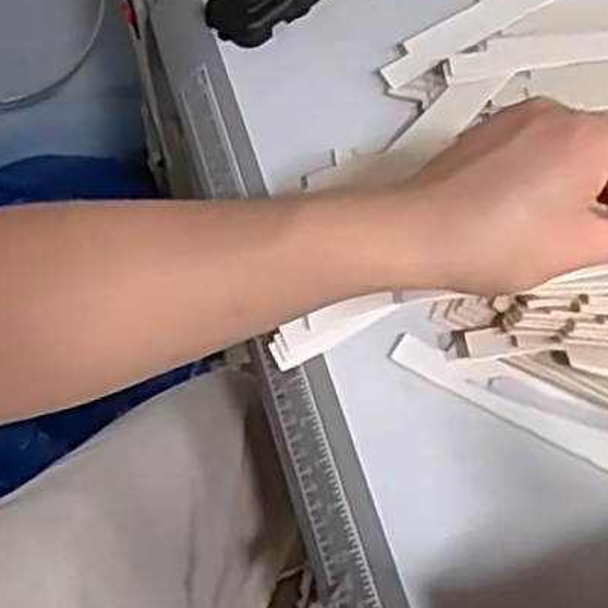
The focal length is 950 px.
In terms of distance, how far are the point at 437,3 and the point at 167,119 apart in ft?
0.941

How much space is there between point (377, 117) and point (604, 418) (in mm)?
242

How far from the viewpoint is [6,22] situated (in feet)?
3.658

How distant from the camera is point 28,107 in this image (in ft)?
3.934

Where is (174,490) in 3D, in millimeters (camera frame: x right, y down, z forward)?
(-81, 115, 597)

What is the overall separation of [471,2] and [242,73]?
0.561 ft

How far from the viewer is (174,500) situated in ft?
1.942

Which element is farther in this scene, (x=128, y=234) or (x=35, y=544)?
(x=35, y=544)

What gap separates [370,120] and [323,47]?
7.2 cm

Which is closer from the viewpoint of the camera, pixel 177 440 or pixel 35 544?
pixel 35 544

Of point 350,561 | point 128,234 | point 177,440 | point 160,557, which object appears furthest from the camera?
point 177,440

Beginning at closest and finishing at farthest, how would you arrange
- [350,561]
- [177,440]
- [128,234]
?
[128,234] → [350,561] → [177,440]

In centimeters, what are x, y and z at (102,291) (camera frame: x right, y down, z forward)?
(-8.3, -0.6, 39.0)

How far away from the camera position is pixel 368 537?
0.496 metres

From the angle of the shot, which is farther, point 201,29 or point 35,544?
point 201,29

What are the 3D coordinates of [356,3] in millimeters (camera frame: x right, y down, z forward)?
(38, -217, 674)

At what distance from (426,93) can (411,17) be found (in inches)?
3.02

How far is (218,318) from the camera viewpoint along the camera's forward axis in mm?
410

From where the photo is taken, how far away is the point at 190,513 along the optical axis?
58.7cm

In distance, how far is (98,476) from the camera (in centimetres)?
61.4

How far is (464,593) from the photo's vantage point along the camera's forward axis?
1.593 ft

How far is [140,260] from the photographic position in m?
0.395

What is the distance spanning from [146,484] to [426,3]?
384 mm
